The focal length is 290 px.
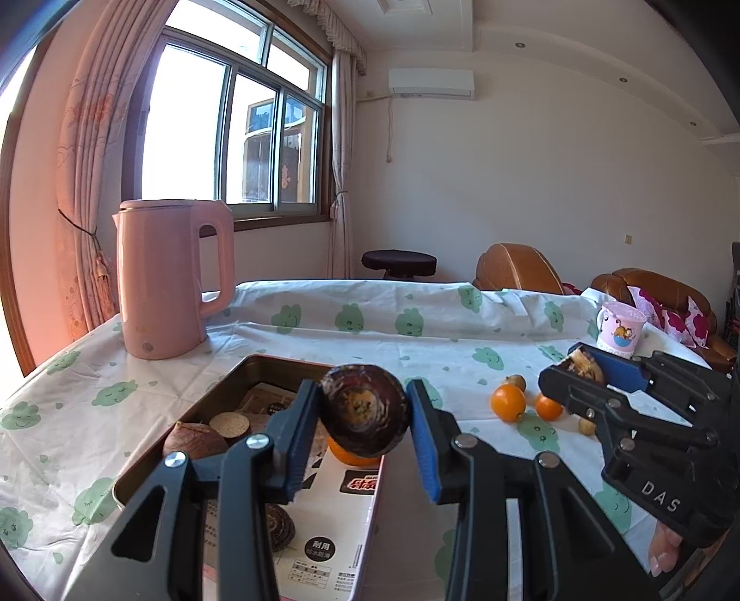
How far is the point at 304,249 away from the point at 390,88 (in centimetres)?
174.4

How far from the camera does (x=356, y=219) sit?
2558 millimetres

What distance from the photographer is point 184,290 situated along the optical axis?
32.8 cm

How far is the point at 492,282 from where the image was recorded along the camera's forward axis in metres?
1.66

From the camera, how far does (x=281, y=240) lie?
5.752 ft

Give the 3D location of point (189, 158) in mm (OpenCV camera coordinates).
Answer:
(-828, -761, 1017)

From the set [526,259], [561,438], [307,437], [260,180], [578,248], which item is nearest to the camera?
[307,437]

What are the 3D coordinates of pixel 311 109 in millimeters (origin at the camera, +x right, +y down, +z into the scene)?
(-416, -1720, 1869)

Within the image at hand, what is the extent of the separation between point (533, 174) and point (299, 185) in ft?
6.70

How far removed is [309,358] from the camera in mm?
343

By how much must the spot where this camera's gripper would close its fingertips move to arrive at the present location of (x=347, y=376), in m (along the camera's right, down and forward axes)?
(-0.006, -0.010, -0.018)

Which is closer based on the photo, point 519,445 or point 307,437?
point 307,437

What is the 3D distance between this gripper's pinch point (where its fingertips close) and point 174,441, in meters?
0.13

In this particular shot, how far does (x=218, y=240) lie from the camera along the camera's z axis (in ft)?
1.13

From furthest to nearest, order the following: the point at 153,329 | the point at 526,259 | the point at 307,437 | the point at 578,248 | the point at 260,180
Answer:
the point at 578,248, the point at 260,180, the point at 526,259, the point at 153,329, the point at 307,437

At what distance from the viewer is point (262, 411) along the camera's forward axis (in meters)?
0.25

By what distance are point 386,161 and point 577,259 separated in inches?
79.36

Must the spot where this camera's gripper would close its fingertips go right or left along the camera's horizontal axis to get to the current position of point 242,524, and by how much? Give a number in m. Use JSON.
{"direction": "left", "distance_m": 0.026}

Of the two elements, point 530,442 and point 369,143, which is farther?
point 369,143

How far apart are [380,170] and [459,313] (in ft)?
7.68

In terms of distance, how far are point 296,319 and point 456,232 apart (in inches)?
89.68

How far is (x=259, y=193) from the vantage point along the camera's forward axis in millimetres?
1628

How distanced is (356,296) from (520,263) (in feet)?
3.98

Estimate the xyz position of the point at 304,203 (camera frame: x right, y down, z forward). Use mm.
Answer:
(-461, -902, 2095)

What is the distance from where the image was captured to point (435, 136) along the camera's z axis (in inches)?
83.12

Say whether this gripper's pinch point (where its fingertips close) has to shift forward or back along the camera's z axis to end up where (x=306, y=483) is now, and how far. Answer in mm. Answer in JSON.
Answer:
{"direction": "forward", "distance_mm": 47}

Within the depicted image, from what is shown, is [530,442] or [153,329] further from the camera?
[153,329]
